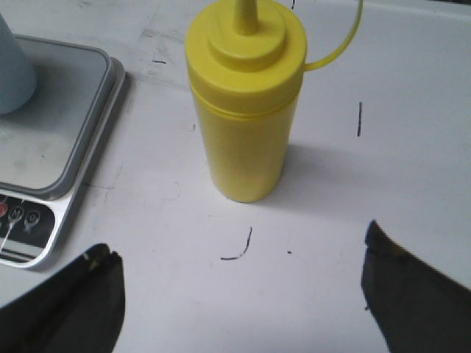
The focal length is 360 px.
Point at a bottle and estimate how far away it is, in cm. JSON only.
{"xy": [246, 45], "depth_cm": 16.4}
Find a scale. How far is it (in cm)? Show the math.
Position in the image: (49, 137)
Opposite edges: (27, 267), (73, 44)
Apparent size = √((73 − 27)² + (267 − 44)²) = 228 px
Physical size ≈ 20.1 cm
Depth = focal length × physical size / apparent size = 360 × 20.1 / 228 = 31.7 cm
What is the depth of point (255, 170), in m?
0.255
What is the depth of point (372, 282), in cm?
10.8
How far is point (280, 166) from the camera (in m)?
0.290
